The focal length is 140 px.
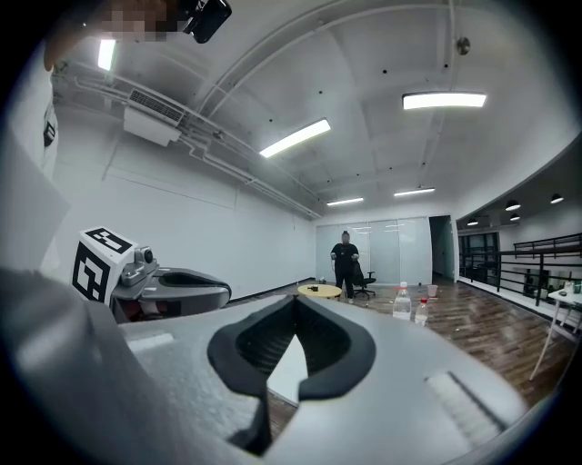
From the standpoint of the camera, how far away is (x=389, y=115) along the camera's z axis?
76.02 inches

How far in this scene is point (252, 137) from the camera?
2.752 m

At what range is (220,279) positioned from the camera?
265.4 centimetres

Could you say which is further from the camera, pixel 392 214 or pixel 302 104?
pixel 392 214

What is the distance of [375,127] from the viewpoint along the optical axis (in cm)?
231.3

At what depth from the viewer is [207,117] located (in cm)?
183.4

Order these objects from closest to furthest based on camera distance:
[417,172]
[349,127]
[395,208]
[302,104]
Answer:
[302,104] < [349,127] < [417,172] < [395,208]

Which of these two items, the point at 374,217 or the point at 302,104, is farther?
the point at 374,217

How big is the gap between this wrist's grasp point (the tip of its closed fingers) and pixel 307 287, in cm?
188.2

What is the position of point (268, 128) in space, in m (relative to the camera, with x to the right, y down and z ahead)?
(-0.558, -2.139, 2.517)

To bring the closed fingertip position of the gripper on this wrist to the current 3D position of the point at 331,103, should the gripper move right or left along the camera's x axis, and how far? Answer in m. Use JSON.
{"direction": "right", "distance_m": 0.655}

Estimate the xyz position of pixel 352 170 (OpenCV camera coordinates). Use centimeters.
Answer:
(184.5, -189.4, 404.6)

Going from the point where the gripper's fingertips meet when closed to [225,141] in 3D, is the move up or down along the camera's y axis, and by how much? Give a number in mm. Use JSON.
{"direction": "up", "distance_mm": 1758}

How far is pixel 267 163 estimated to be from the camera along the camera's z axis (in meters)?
3.591

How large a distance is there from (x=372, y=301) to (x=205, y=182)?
4.740m

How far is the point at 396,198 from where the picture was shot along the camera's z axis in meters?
4.476

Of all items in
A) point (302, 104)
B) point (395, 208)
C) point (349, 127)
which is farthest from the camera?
point (395, 208)

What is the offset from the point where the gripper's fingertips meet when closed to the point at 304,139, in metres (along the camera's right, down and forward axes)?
(0.143, -1.380, 1.715)

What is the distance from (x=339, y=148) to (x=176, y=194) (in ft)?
12.394

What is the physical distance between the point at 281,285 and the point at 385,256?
382.0cm

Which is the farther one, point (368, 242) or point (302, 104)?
point (368, 242)

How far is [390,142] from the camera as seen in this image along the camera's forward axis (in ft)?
8.619

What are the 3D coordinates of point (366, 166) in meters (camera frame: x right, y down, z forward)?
(2.235, -1.945, 3.785)

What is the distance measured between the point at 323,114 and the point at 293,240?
3.851 metres

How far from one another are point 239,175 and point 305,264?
13.301ft

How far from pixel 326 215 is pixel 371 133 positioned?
3842mm

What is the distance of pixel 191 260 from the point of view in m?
2.215
